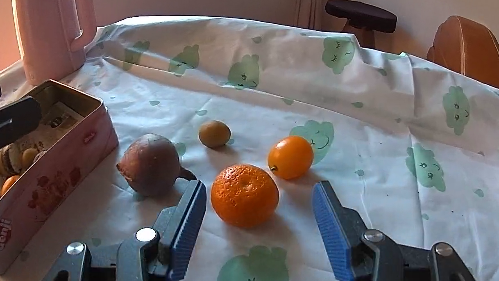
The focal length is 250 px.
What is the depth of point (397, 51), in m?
2.047
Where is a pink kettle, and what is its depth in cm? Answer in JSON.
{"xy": [52, 19], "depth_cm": 29.0}
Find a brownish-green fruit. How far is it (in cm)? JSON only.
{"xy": [215, 134], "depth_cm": 22.7}
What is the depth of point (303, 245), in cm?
15.8
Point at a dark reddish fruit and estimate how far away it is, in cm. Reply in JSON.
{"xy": [150, 165], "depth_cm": 16.4}
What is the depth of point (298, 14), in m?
2.156
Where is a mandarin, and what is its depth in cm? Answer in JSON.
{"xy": [245, 195], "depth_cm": 15.5}
